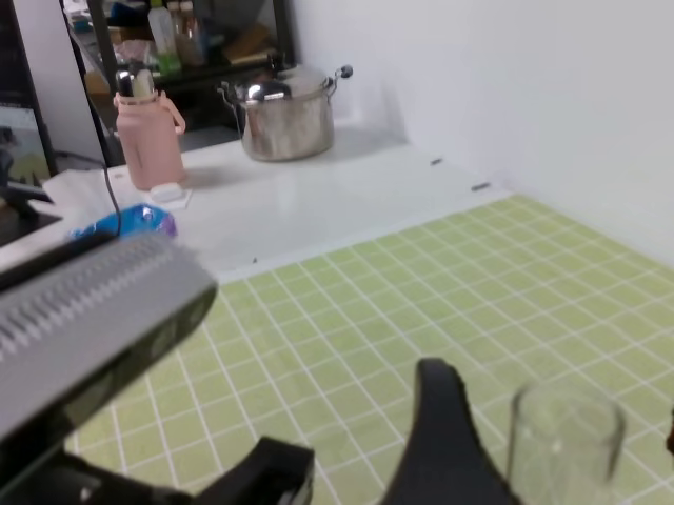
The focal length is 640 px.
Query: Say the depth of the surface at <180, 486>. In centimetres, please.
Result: 55.8 cm
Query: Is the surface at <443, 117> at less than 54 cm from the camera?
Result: no
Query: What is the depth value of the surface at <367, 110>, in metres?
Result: 1.492 m
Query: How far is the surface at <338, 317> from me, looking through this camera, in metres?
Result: 0.767 m
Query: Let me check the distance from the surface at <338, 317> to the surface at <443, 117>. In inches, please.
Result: 22.8 in
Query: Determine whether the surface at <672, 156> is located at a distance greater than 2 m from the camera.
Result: no
